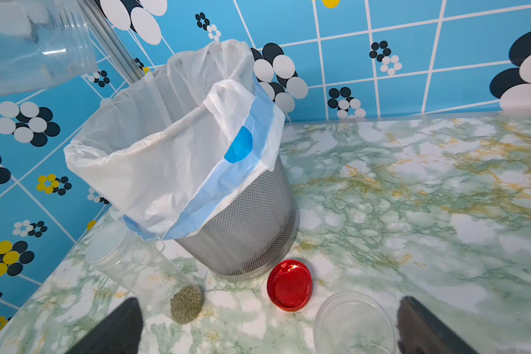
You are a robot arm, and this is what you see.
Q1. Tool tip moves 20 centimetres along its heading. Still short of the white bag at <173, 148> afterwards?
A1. no

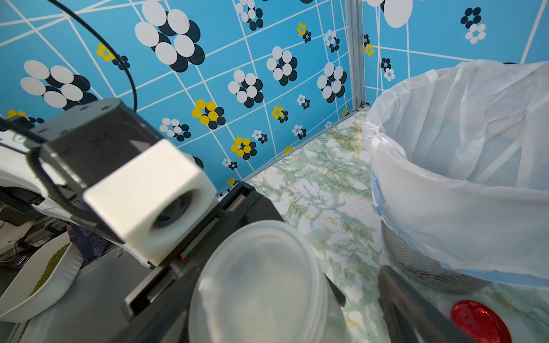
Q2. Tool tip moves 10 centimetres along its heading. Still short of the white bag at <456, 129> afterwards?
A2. yes

